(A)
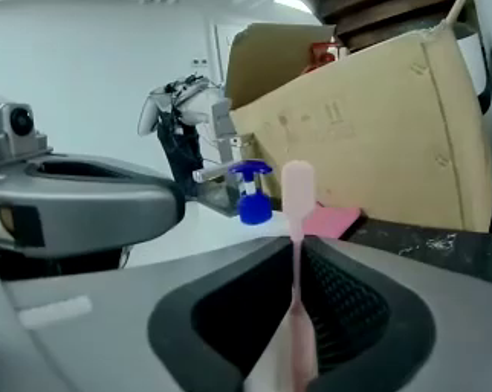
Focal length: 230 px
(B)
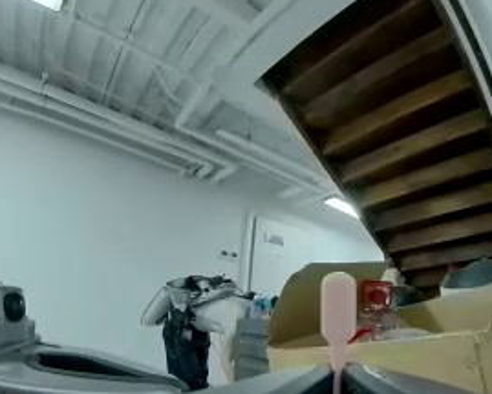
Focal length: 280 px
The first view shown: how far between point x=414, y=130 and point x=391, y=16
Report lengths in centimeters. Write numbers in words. one hundred ninety-nine centimetres
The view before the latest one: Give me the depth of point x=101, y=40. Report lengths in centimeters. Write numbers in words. one hundred ninety-five centimetres
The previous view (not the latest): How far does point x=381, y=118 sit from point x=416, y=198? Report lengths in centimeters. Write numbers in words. thirteen centimetres
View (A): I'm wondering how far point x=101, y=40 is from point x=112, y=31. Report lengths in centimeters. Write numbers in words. fifteen centimetres
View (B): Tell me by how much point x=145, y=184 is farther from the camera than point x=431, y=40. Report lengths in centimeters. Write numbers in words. one hundred sixty centimetres
